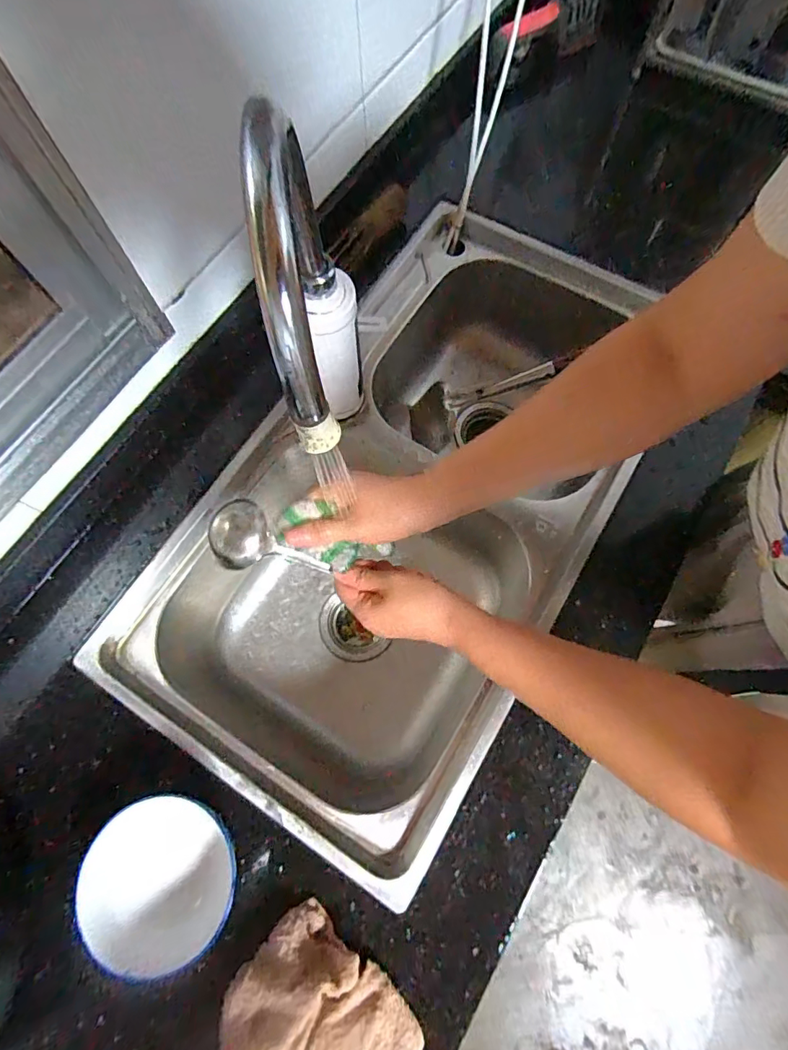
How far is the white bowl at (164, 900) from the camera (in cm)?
39.8
